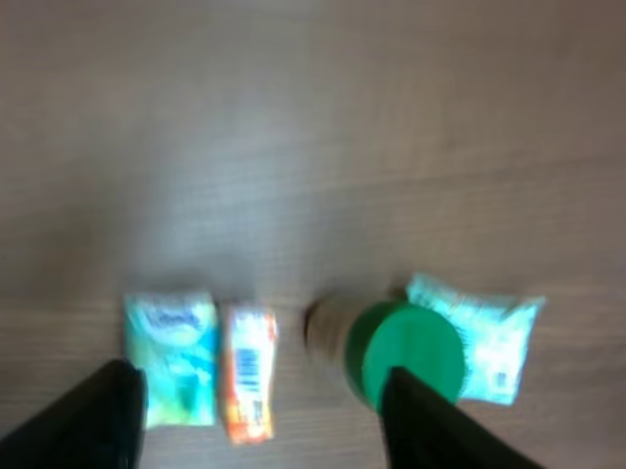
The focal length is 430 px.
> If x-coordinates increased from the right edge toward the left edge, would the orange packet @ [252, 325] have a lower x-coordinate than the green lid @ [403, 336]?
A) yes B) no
B
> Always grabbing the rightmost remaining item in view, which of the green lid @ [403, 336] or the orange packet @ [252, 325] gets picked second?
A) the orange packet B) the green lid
A
